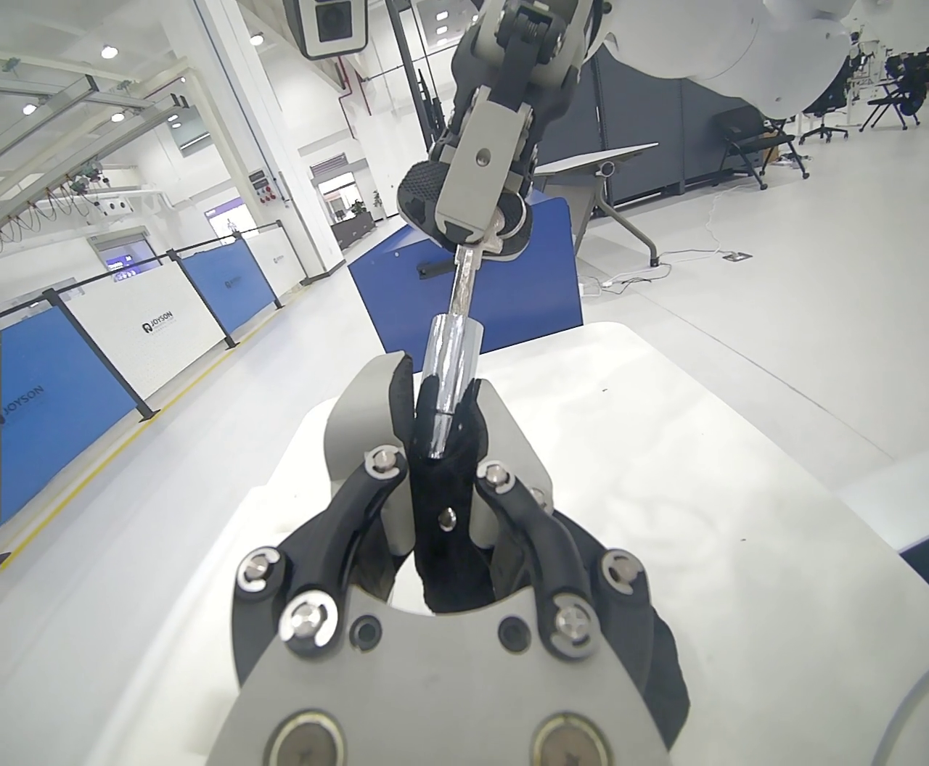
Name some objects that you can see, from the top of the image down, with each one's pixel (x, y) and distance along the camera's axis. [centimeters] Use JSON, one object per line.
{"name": "black office chair", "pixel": [745, 131], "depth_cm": 316.2}
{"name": "white barrier panel", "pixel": [272, 249], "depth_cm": 538.5}
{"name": "blue barrier panel", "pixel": [228, 277], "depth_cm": 441.2}
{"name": "blue barrier panel", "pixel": [534, 294], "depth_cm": 63.5}
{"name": "white barrier panel", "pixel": [152, 324], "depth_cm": 326.7}

